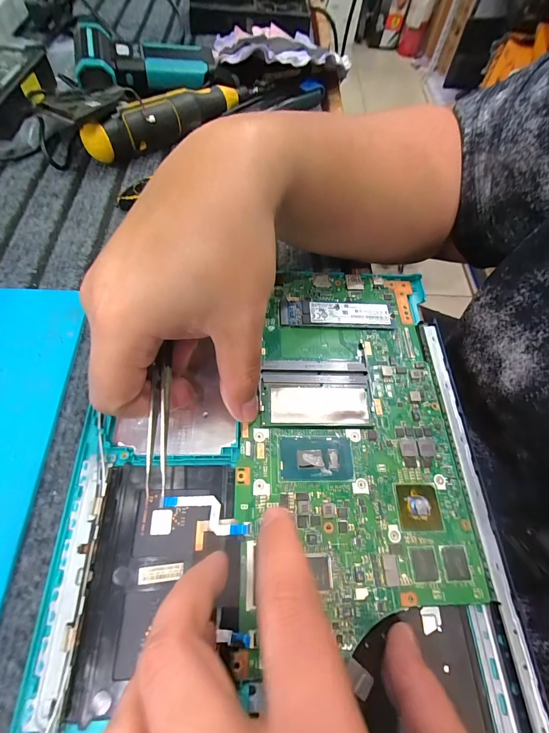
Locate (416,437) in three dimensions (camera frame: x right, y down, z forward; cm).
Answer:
(8.7, 4.4, 20.5)

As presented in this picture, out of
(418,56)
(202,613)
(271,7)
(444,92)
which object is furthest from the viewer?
(418,56)

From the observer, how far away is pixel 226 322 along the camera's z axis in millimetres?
158

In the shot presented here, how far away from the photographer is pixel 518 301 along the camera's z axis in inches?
8.94

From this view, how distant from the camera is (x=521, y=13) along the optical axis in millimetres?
1425

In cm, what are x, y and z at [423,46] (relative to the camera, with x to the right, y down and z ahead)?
(90.8, -195.5, 204.5)

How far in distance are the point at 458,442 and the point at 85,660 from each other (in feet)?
0.727

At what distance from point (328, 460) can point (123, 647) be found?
0.431ft

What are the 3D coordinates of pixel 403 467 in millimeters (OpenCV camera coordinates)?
(76, 59, 196)

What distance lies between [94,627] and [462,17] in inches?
106.60

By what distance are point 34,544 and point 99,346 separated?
0.113 meters

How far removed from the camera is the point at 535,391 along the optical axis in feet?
0.662

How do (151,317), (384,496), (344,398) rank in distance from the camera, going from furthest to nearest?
(344,398) → (384,496) → (151,317)

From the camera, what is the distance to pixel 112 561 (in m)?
0.168

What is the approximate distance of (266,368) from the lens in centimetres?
21.5

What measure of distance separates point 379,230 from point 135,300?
0.169 m

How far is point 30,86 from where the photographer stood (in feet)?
1.117

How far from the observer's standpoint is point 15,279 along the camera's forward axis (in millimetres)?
246

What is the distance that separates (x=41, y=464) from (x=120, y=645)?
0.102 metres

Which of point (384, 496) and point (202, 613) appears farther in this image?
point (384, 496)

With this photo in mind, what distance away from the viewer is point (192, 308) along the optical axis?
148 mm

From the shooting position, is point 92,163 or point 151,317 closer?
point 151,317

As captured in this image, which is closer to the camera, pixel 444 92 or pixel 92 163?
pixel 92 163
